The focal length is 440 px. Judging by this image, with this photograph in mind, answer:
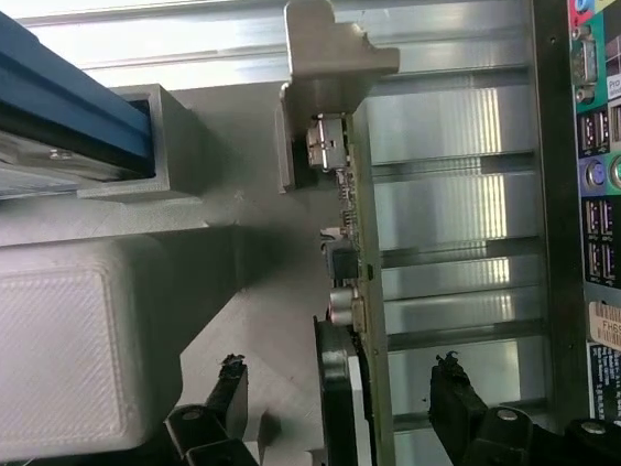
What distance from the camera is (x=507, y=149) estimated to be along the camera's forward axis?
199 mm

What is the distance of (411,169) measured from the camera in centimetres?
20.0

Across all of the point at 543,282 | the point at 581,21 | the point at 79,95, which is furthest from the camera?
the point at 543,282

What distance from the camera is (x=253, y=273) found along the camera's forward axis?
19.7 centimetres

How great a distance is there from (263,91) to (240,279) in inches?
3.33

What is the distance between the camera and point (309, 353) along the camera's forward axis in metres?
0.199

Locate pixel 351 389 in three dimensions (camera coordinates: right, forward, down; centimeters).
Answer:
(1.2, 12.0, 4.4)

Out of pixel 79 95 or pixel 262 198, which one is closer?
pixel 79 95

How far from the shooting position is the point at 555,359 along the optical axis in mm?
189

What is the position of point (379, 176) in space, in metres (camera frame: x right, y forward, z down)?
(0.032, 0.200, -0.026)

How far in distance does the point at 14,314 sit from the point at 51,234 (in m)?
0.159

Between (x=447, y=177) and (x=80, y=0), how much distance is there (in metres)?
0.185

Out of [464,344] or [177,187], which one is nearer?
[177,187]

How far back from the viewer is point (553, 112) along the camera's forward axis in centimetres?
18.1

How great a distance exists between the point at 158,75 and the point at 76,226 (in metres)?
0.077

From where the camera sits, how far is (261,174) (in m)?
0.195

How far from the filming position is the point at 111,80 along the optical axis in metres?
0.199

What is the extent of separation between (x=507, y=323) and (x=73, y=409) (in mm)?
194

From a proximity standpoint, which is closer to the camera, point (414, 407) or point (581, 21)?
point (581, 21)

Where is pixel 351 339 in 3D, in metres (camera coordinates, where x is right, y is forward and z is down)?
(0.012, 0.128, 0.032)

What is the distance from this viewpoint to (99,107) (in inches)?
4.69

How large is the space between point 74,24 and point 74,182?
0.094 metres

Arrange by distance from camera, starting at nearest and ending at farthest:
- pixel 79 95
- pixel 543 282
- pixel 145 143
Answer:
pixel 79 95
pixel 145 143
pixel 543 282
